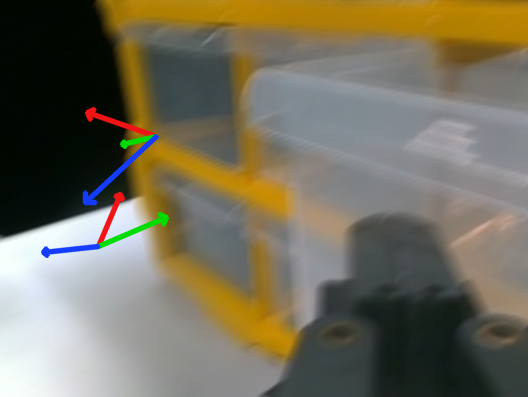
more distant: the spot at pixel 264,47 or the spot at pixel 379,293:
The spot at pixel 264,47.
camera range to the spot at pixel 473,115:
8.6 cm.
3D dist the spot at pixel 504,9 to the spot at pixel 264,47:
11.7 cm.
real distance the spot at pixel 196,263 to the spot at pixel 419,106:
31.8 cm.
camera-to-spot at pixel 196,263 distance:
39.3 cm.
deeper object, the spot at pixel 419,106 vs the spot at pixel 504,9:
The spot at pixel 504,9.
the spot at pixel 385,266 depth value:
9.2 cm.
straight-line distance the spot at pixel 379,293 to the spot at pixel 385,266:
0.8 cm.
